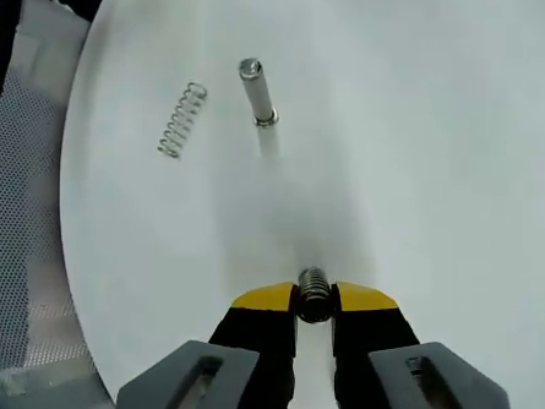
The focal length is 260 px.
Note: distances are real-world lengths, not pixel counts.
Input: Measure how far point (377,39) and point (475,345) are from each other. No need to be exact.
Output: 25 centimetres
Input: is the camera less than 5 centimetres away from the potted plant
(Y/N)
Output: I don't see a potted plant.
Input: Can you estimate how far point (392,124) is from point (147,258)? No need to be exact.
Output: 19 centimetres
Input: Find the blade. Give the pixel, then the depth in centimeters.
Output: No blade in view, so I can't say.
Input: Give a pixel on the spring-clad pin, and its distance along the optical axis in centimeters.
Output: (314,295), 11 centimetres
